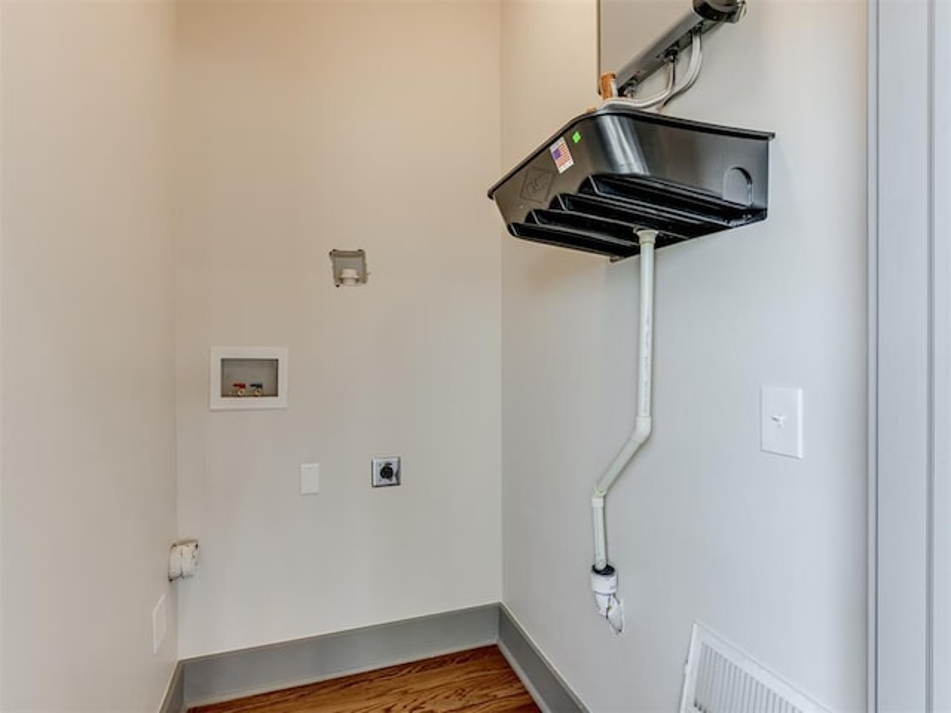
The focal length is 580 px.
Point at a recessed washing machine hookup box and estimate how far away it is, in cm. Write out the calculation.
Position in the image: (248, 378)
Edges: (210, 379), (286, 376)
Span in pixels = √((286 - 210)² + (379 - 376)²) = 76 px
Physical span ≈ 22.7 cm
Distance from the camera = focal length · physical span / span in pixels = 580 · 22.7 / 76 = 173.2 cm
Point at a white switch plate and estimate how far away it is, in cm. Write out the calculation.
Position in the image: (782, 421)
Edges: (779, 386), (783, 455)
Span in pixels = √((783 - 779)² + (455 - 386)²) = 69 px
Physical span ≈ 11.2 cm
Distance from the camera = focal length · physical span / span in pixels = 580 · 11.2 / 69 = 94.1 cm
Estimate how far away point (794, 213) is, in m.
0.935
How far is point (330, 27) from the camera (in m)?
1.835
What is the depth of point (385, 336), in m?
1.891
